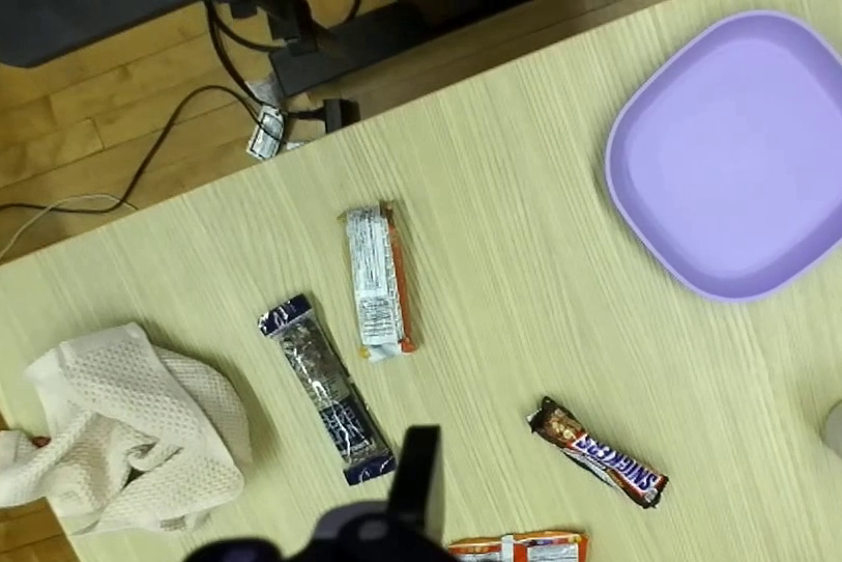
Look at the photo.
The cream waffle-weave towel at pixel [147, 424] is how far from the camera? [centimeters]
~59.9 centimeters.
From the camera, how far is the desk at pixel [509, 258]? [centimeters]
~60.9 centimeters.
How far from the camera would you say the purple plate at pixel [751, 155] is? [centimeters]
~57.6 centimeters.
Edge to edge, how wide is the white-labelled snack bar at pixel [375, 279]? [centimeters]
~4.1 centimeters.
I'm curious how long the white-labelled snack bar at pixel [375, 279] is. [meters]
~0.119 meters.
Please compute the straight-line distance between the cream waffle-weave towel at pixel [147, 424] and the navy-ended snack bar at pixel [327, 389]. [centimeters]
~14.1 centimeters.
